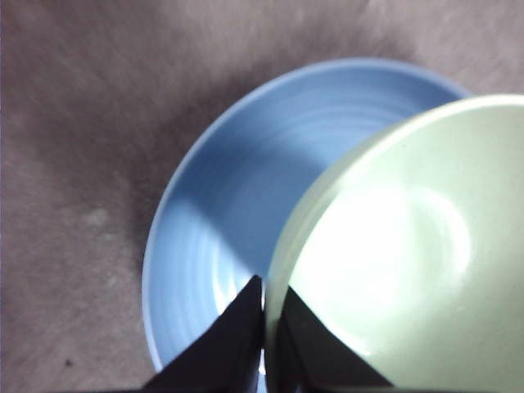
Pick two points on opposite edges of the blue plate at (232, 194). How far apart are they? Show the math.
Physical size ≈ 15.0 cm
Edges: (142, 286), (392, 61)
Size in pixels = √((392 − 142)² + (286 − 61)²) = 336 px
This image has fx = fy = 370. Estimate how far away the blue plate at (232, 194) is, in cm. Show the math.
Depth = focal length × physical size / size in pixels = 370 × 15.0 / 336 = 16.5 cm
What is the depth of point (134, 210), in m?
0.17
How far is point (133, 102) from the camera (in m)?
0.17
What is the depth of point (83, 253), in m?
0.17
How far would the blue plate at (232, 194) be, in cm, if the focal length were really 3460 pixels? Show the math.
Depth = focal length × physical size / size in pixels = 3460 × 15.0 / 336 = 154.5 cm
